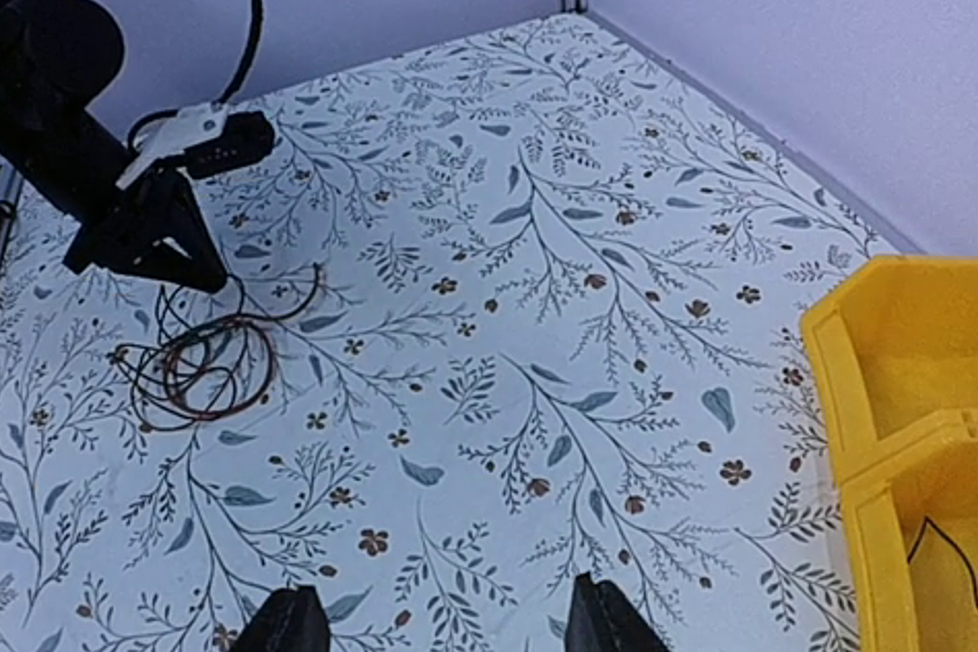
<question>If this image were displayed mirrored, would the part of the yellow three-compartment bin at (x=950, y=362) show up on the left or right half?
A. left
B. right</question>
<answer>A. left</answer>
<question>For a grab at the centre of this view, which way should the robot correct to get the yellow three-compartment bin at (x=950, y=362), left or right?
A. left
B. right</question>
<answer>B. right</answer>
